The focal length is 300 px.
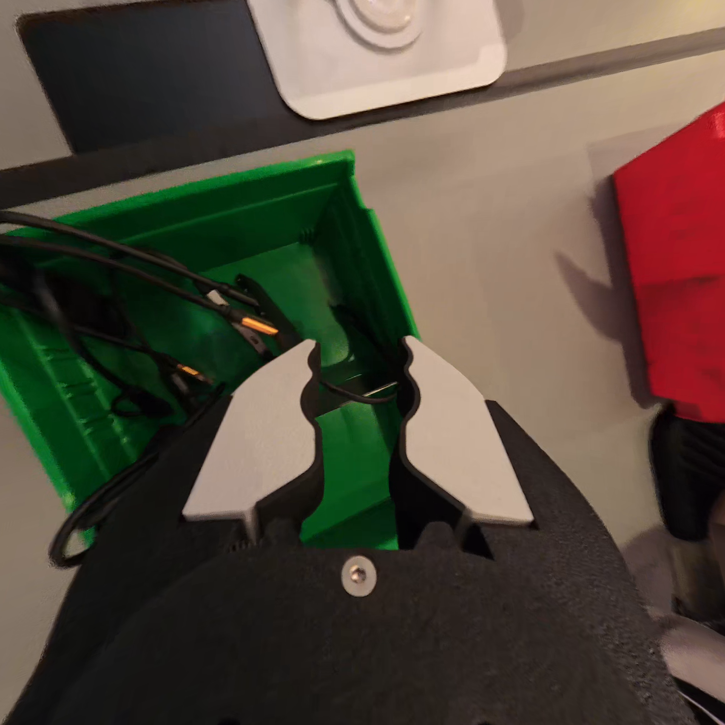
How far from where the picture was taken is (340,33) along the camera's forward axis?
0.262m

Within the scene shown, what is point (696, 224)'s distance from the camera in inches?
11.06

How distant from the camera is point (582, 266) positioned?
1.116 ft

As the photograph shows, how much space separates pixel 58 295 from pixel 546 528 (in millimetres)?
246

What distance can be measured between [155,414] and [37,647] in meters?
0.228

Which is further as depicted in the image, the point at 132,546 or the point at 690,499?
the point at 690,499

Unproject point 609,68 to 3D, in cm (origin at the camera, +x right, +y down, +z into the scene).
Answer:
(26.8, -31.9, 33.0)

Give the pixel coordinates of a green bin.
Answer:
(251, 204)

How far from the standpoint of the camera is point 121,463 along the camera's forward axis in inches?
7.71

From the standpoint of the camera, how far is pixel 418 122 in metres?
0.288

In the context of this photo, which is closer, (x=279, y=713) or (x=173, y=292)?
(x=279, y=713)

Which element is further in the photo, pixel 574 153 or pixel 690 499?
pixel 690 499

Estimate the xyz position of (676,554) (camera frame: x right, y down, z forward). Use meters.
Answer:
(0.920, 0.561, 0.891)

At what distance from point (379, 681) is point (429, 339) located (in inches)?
11.11

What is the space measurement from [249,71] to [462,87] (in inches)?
7.68

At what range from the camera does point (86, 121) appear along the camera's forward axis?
229 mm

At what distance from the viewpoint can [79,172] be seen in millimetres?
231

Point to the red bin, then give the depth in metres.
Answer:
(674, 274), 0.309 metres

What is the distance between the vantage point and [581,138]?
329mm
